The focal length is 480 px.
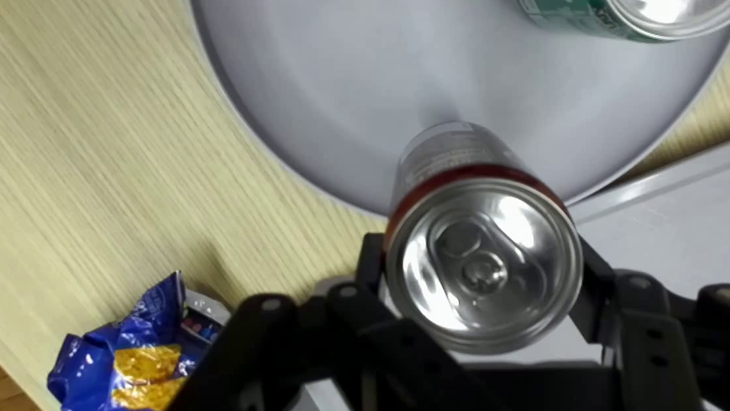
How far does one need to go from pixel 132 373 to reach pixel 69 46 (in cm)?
18.1

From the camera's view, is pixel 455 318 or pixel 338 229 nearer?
pixel 455 318

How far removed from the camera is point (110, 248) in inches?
12.09

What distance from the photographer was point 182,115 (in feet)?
0.896

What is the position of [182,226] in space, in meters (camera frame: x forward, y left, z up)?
(0.297, 0.111, -0.013)

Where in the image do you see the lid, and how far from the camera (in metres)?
[468, 283], 0.142 metres

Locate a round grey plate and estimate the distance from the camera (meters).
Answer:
(349, 73), 0.253 meters

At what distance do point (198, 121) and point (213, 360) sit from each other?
203mm

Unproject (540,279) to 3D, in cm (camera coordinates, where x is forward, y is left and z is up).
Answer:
(13.8, -5.1, -2.1)

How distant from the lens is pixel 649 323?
0.094 meters

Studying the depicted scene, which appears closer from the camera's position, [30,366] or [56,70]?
[56,70]

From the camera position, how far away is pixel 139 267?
31.0 cm

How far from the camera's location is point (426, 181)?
141 mm

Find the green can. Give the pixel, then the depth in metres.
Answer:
(645, 7), 0.139 metres

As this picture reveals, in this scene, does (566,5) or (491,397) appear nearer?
(491,397)

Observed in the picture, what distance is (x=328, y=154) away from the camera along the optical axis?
10.40 inches

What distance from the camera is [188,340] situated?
0.918ft

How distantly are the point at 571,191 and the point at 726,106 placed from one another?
0.089 metres

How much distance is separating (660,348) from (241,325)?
85 mm

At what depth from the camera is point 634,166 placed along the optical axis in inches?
10.15
